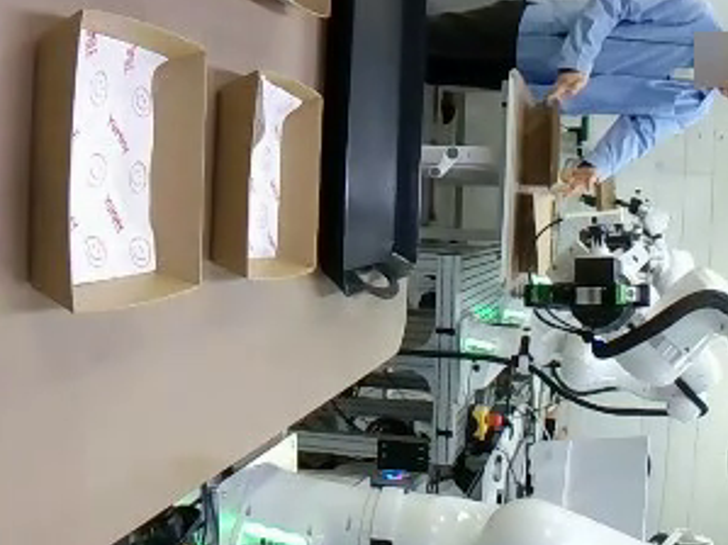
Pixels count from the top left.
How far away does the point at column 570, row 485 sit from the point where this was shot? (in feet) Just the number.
9.6

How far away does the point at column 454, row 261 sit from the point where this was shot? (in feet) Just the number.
8.5

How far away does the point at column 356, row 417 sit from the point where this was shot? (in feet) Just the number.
9.3

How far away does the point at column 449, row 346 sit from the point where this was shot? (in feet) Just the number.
8.4

